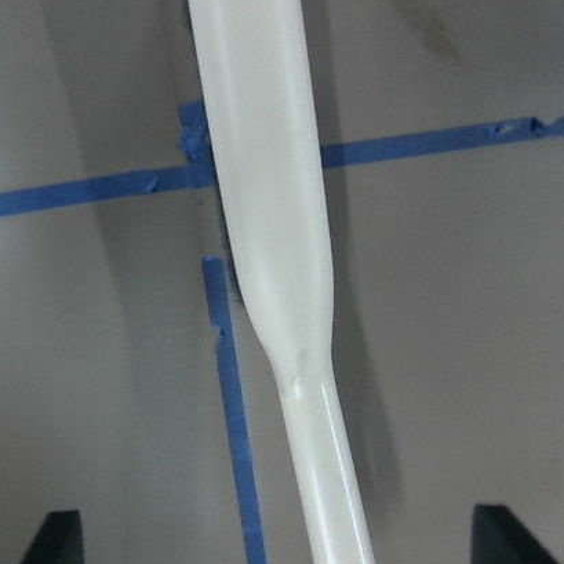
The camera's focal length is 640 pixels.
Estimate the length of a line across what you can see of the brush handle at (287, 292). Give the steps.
Real size ≈ 3.4 cm
Opposite edges: (244, 299), (331, 287)
Size in the image = √((331 − 244)² + (299 − 287)²) = 88 px
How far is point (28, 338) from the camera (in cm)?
29.6
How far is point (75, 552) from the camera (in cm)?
13.9
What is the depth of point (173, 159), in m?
0.28
